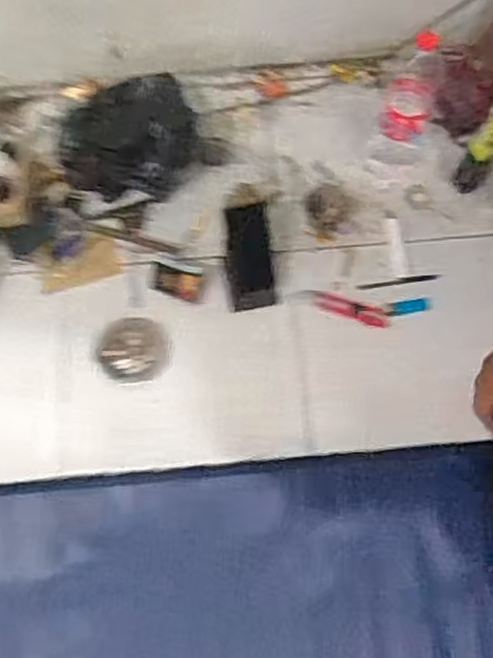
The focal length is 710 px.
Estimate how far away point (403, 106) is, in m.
1.232
